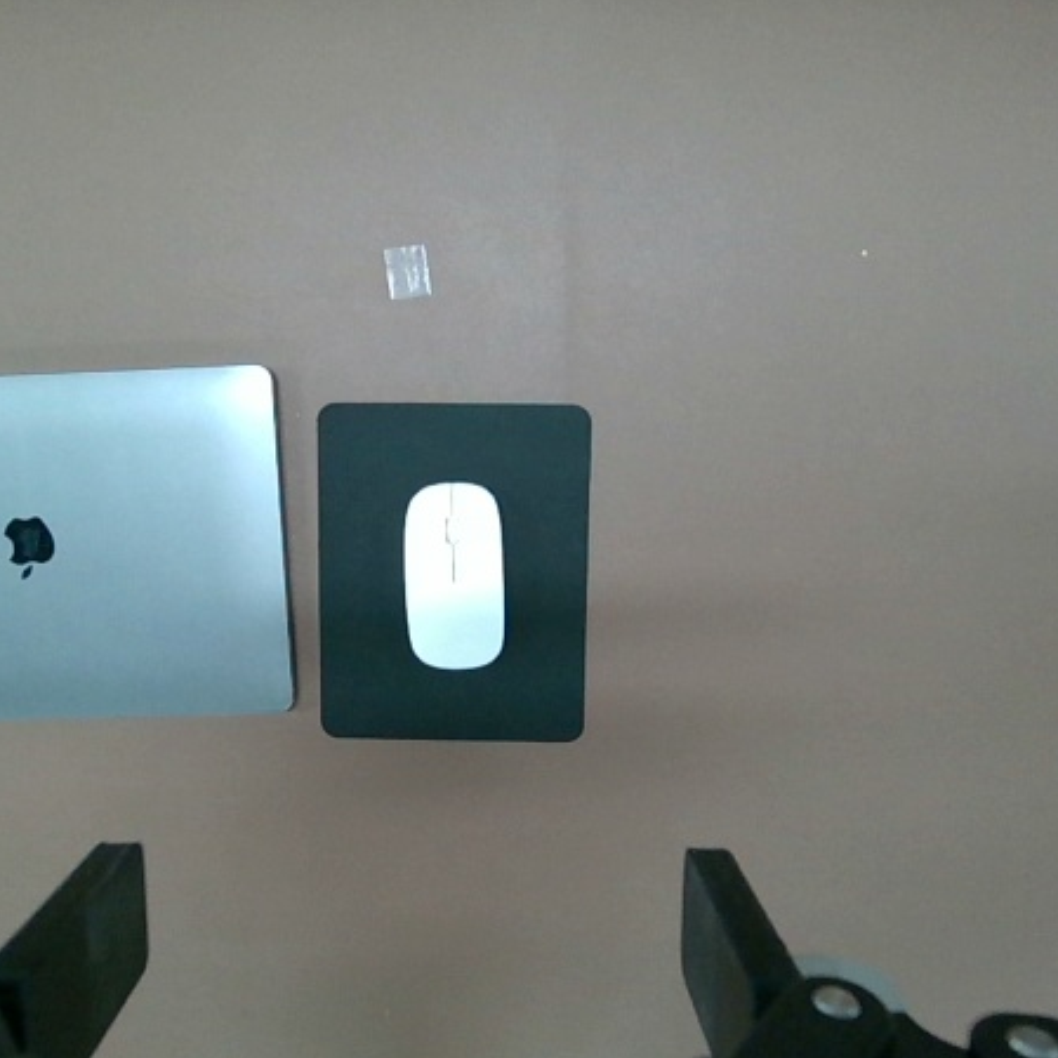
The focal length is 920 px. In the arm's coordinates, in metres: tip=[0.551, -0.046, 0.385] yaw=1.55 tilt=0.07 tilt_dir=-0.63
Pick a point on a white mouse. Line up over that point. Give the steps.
White mouse: pixel (453, 526)
Going straight down, the gripper lands at: (482, 537)
Offset right in the image ≈ -0.017 m
Offset up in the image ≈ 0.007 m
Image right, in the arm's axes = (cos(yaw), sin(yaw)) = (cos(1.55), sin(1.55)) = (0.021, 1.000)
Image up, in the arm's axes = (-sin(yaw), cos(yaw)) = (-1.000, 0.021)
Move = offset right × image right + offset up × image up = -0.017 × (0.021, 1.000) + 0.007 × (-1.000, 0.021) = (-0.007, -0.017) m
New position = tip + move = (0.551, -0.046) + (-0.007, -0.017) = (0.544, -0.063) m
Distance to move = √((-0.007)² + (-0.017)²) = 0.018 m
Lined up already (within 0.02 m)? 0.018 < 0.02, so yes
